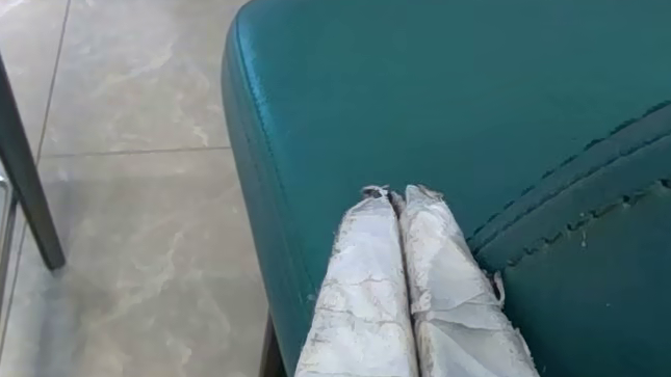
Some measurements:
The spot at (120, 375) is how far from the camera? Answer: 35 inches
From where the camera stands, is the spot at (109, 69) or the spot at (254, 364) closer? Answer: the spot at (254, 364)
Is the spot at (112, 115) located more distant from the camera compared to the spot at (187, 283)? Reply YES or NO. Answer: YES
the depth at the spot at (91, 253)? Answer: 42 inches
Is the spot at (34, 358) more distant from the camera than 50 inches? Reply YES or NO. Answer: NO
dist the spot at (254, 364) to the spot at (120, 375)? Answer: 7 inches
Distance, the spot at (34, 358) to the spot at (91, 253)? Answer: 8 inches
